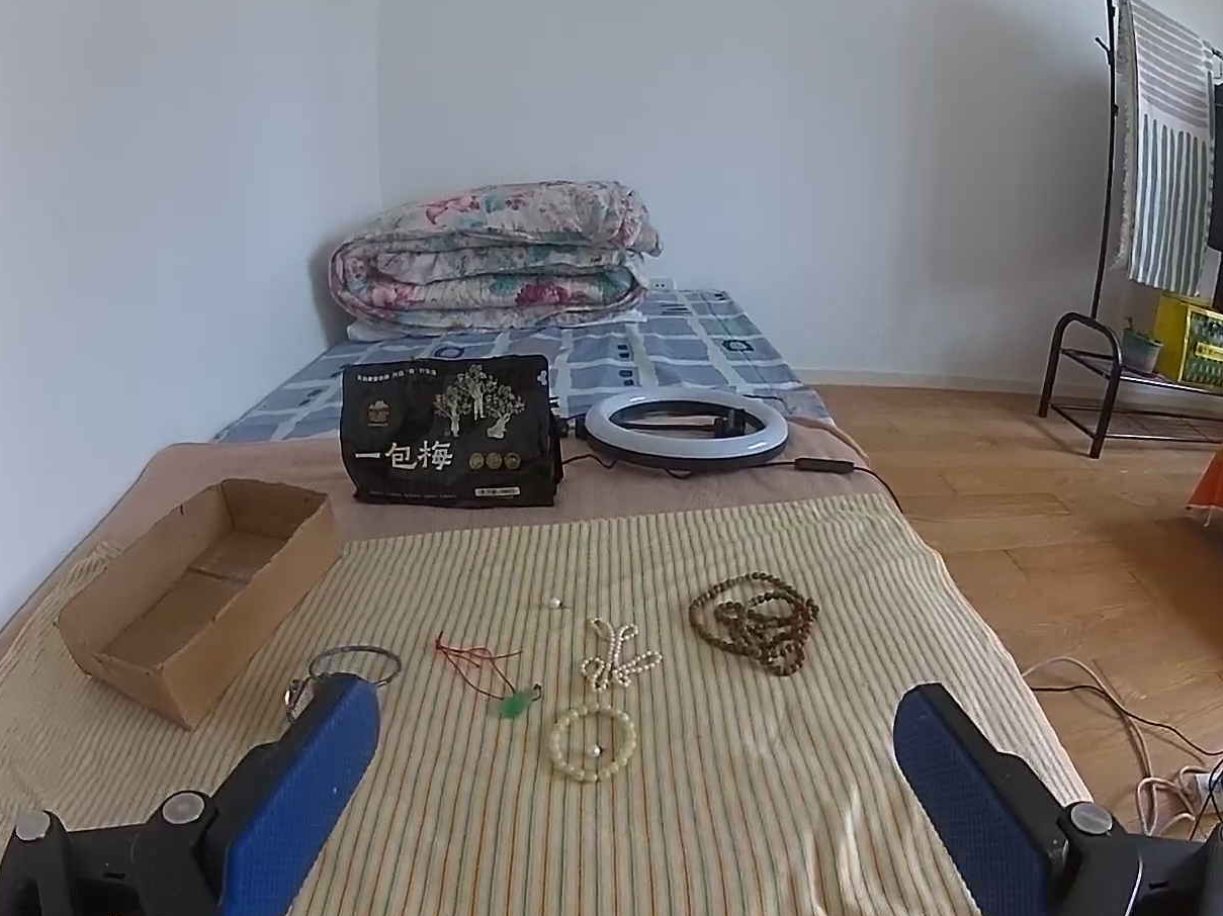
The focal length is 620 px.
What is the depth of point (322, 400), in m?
1.006
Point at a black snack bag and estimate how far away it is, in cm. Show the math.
Position in the image: (450, 431)
Opposite edges: (447, 359), (453, 507)
Apparent span = sqrt((453 - 447)**2 + (507 - 359)**2) = 148 px
True span ~ 15.4 cm
Distance from the camera = focal length * true span / apparent span = 620 * 15.4 / 148 = 64.5 cm
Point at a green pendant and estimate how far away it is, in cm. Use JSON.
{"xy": [517, 705], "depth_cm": 40.2}
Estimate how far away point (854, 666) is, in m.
0.428
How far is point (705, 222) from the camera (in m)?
1.691
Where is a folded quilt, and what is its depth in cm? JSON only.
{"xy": [493, 254], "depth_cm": 127.6}
